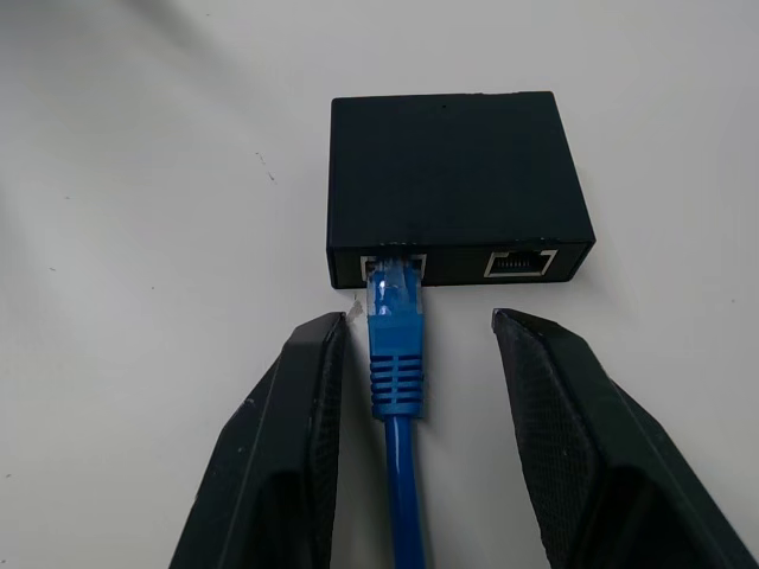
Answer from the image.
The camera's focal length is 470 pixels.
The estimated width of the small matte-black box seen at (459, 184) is 0.054 m.
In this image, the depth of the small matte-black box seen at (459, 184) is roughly 0.100 m.
